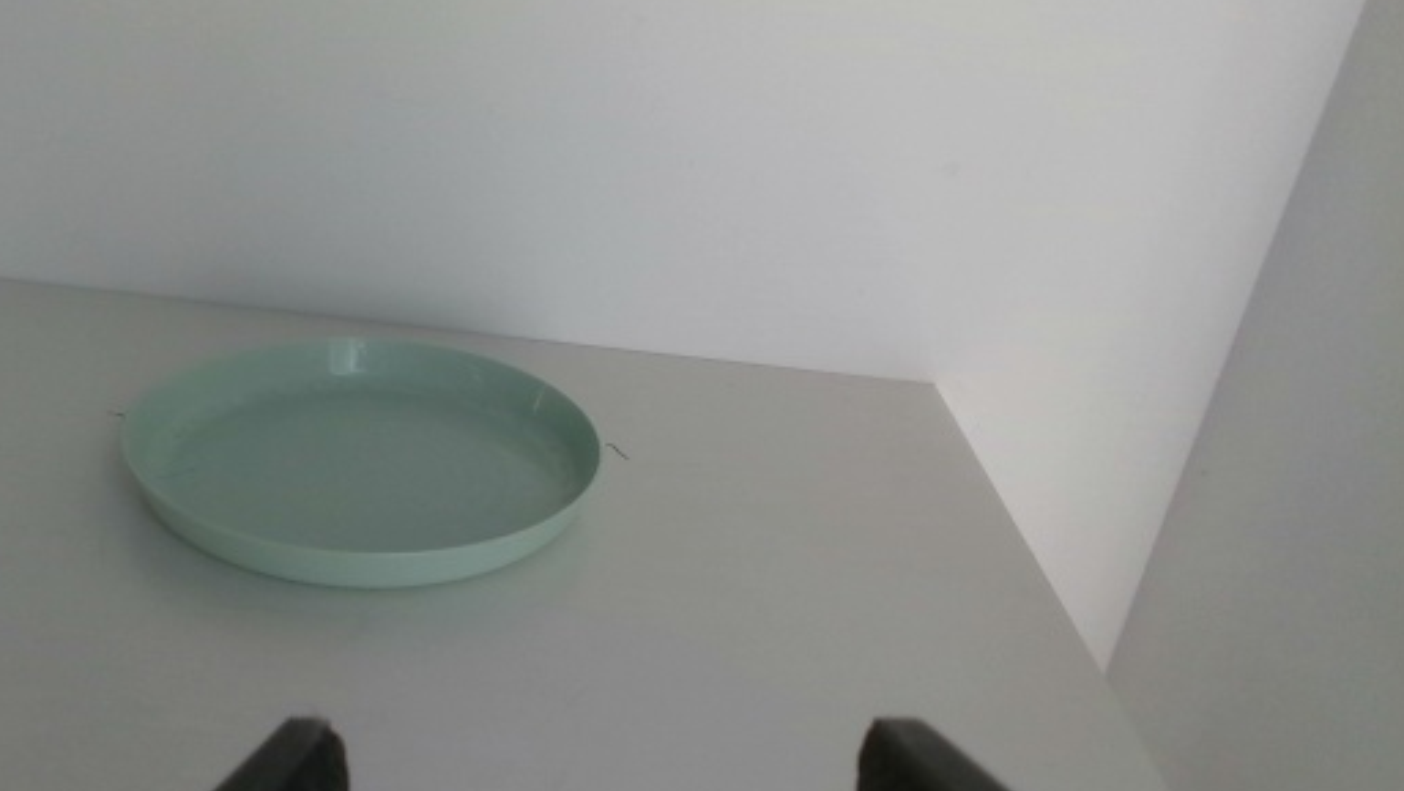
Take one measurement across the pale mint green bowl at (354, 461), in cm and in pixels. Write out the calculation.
True size ≈ 17.8 cm
Opposite edges: (130, 463), (598, 463)
Size in the image = 598 − 130 = 468 px
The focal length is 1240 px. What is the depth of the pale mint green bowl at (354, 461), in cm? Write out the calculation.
Depth = focal length × true size / size in the image = 1240 × 17.8 / 468 = 47.2 cm
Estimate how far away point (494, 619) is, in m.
0.417
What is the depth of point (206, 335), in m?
0.607
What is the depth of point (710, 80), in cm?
58.3
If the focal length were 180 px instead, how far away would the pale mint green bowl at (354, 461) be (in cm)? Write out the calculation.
Depth = focal length × true size / size in the image = 180 × 17.8 / 468 = 6.8 cm
